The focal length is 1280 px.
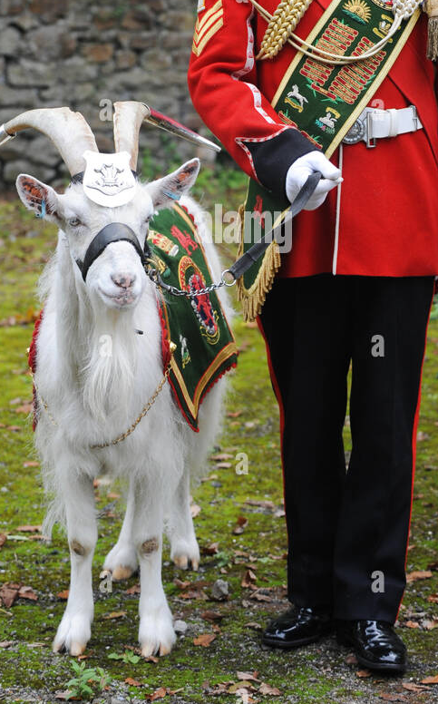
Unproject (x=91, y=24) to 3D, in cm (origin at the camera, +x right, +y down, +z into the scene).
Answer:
(-108, -274, 1062)

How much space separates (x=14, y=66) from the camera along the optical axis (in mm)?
10585

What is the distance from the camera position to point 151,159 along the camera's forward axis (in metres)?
10.7

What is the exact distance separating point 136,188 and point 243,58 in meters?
0.48

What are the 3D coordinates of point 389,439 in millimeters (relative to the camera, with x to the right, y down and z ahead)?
(480, 246, 3616)

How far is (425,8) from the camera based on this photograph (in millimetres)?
3380

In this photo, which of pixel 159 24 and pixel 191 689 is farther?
pixel 159 24

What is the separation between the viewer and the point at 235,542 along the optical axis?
4662mm

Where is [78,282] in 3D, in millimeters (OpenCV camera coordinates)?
(-372, -184, 3386)

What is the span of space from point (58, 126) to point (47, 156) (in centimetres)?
771

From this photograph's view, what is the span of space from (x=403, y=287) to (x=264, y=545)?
1.45 metres

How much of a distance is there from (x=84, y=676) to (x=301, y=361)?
1.04m

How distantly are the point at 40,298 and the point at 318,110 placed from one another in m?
1.29

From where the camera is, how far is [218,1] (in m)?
3.39

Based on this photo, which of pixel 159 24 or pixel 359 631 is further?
pixel 159 24

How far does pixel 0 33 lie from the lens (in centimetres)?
1048

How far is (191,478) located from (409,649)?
113 cm

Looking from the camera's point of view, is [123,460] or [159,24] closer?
[123,460]

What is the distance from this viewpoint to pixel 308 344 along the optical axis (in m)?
3.61

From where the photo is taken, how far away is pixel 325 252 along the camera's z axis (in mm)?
3471

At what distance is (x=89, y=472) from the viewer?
3.71m
